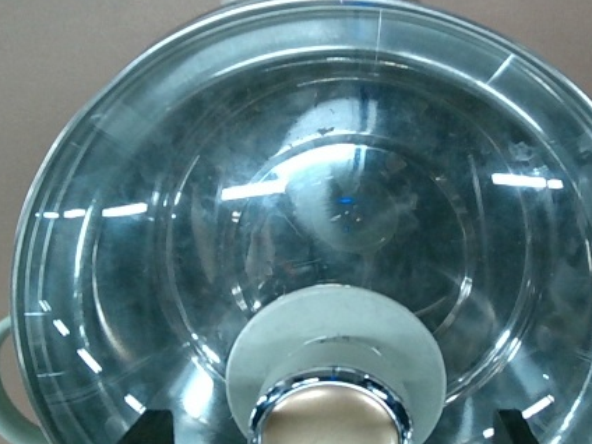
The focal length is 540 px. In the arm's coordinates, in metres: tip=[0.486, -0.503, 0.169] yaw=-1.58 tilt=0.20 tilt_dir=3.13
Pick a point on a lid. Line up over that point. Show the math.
Lid: pixel (337, 253)
Spot straight below the gripper: (334, 421)
Error right in the picture ~ 0.000 m
Error up in the picture ~ 0.040 m
Picture right, in the arm's axes = (cos(yaw), sin(yaw)) = (cos(-1.58), sin(-1.58)) = (-0.009, -1.000)
Picture up, in the arm's axes = (-sin(yaw), cos(yaw)) = (1.000, -0.009)
Move = error right * picture right + error up * picture up = 0.000 * (-0.009, -1.000) + 0.040 * (1.000, -0.009) = (0.040, 0.000) m
New position = tip + move = (0.486, -0.503) + (0.040, 0.000) = (0.526, -0.503) m
Distance to move = sqrt(0.040**2 + 0.000**2) = 0.040 m
Already lined up (within 0.02 m)? 0.040 >= 0.02, so no
